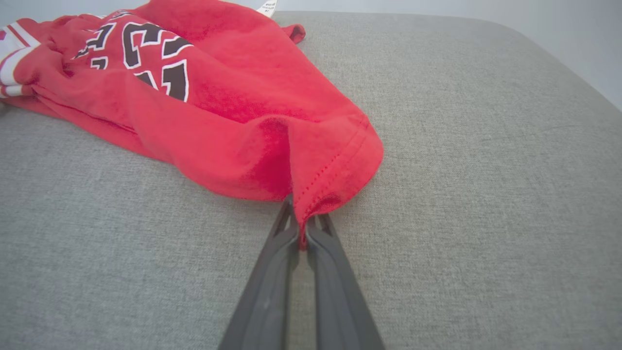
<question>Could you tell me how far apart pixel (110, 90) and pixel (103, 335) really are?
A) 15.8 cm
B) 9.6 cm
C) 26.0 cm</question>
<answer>A) 15.8 cm</answer>
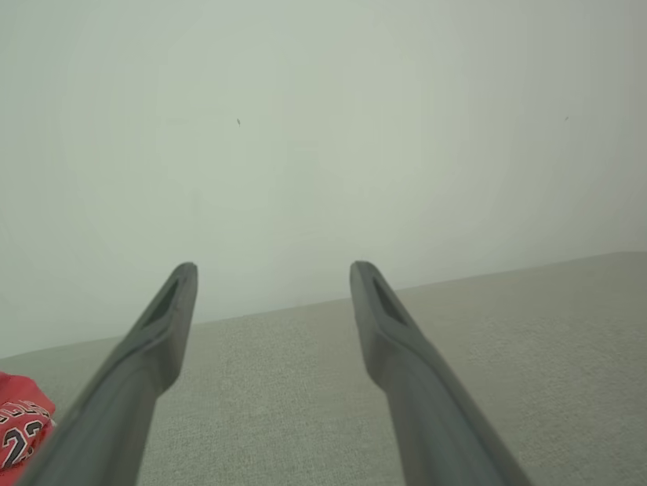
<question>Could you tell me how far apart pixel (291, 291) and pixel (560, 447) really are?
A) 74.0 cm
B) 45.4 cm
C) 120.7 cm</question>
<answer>B) 45.4 cm</answer>
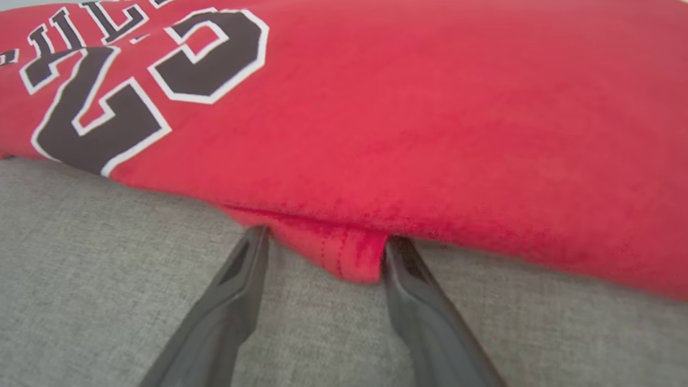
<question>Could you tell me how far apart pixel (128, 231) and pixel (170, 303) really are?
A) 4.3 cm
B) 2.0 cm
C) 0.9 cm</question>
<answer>A) 4.3 cm</answer>
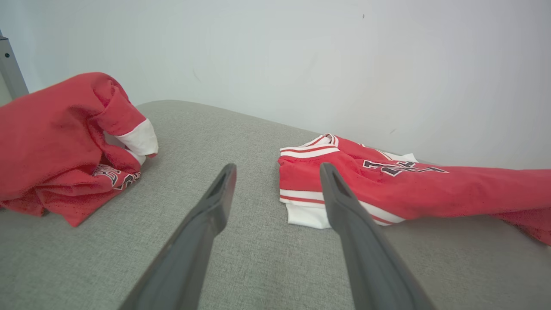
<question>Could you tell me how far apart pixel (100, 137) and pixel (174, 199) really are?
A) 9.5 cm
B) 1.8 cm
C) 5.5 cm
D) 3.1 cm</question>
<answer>A) 9.5 cm</answer>
